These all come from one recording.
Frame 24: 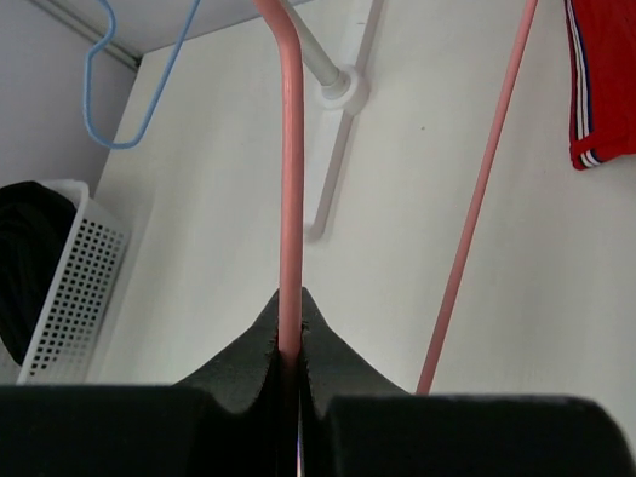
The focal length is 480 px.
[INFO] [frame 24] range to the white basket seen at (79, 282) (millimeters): 643
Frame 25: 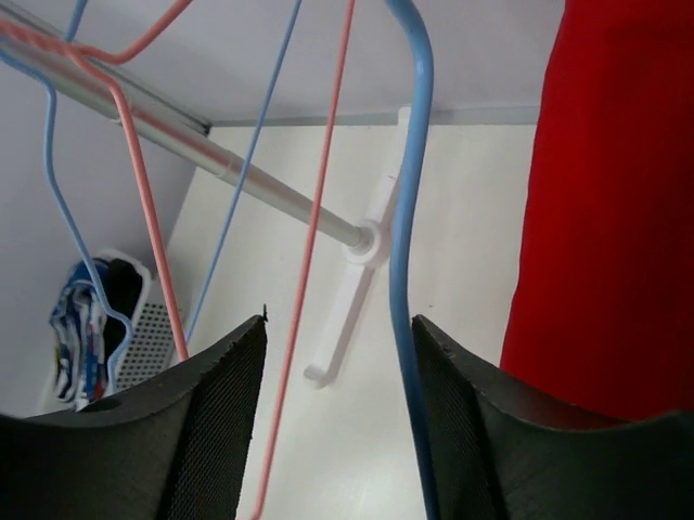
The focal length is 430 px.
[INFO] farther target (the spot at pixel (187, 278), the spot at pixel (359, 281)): spot at pixel (187, 278)
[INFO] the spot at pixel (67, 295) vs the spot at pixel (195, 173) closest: spot at pixel (67, 295)
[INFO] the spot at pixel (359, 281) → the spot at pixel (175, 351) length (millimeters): 421
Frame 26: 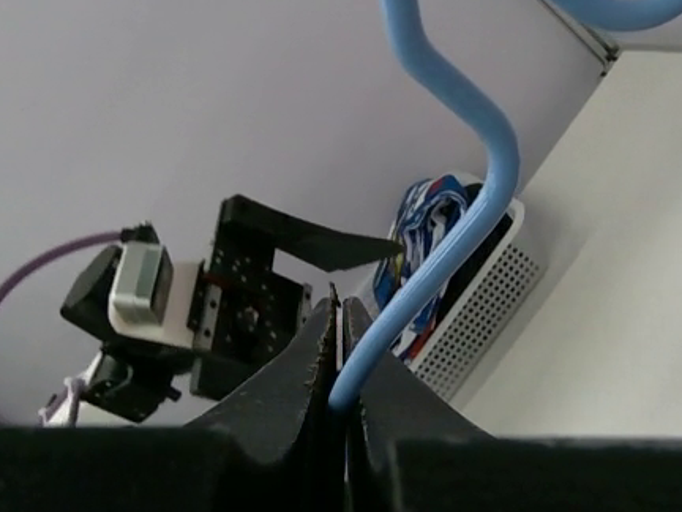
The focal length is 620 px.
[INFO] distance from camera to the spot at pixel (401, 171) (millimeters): 970
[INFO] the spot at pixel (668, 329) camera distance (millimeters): 631
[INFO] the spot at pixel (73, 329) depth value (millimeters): 916
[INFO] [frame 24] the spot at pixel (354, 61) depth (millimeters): 543
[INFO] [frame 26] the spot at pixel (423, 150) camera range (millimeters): 969
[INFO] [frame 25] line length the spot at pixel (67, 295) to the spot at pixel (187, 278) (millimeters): 197
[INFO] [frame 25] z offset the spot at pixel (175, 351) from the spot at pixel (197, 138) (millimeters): 450
